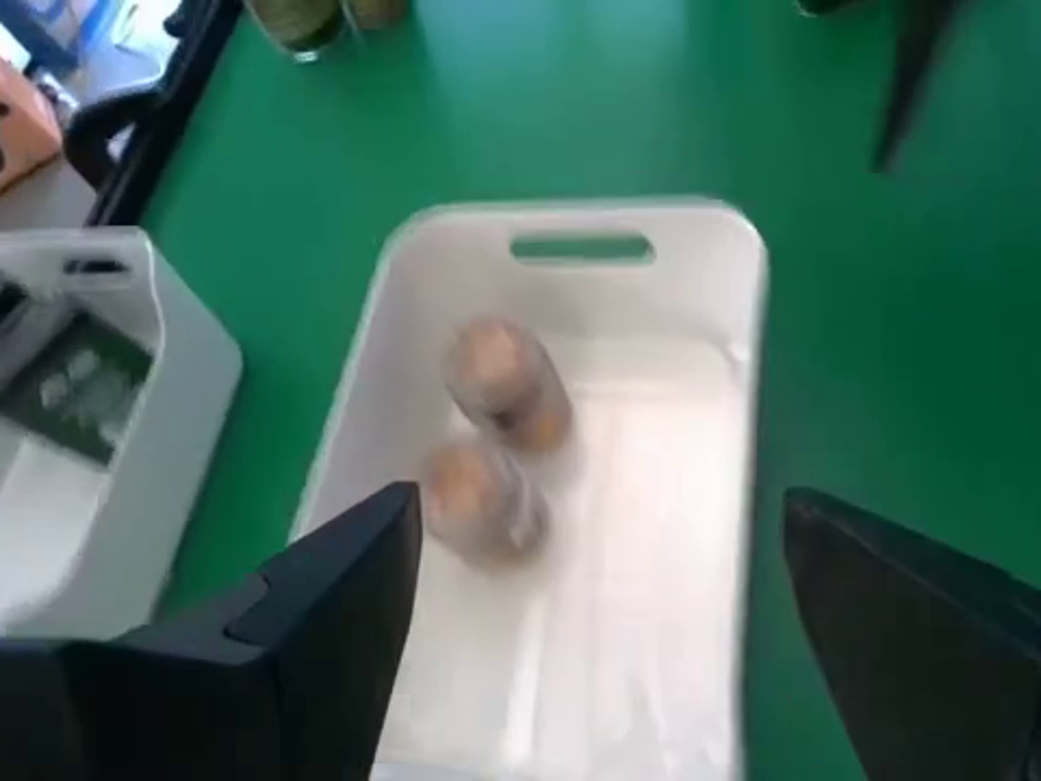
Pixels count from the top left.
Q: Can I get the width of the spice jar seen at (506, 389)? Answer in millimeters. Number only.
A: 38
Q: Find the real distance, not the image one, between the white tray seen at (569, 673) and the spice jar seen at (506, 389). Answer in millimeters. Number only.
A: 107
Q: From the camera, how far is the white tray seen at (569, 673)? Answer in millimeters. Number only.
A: 259
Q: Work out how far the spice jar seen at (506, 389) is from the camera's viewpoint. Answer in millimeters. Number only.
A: 260
